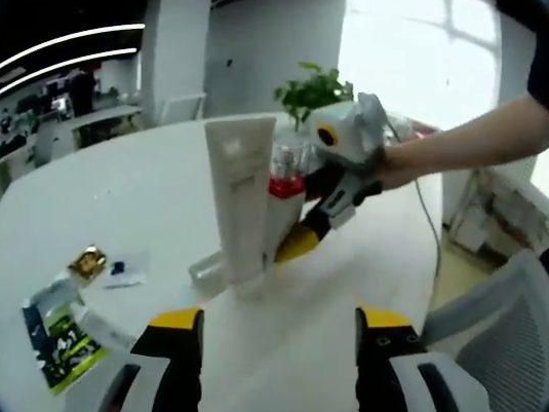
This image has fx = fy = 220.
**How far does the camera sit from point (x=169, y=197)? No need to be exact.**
Its depth is about 40 cm.

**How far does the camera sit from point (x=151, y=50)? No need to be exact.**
Its depth is about 186 cm.

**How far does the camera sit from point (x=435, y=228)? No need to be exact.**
Its depth is about 39 cm.

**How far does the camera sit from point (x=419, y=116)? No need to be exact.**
Its depth is about 171 cm.

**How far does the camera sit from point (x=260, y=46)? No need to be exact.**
Its depth is about 245 cm.

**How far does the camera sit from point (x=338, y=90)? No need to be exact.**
Its depth is about 81 cm.

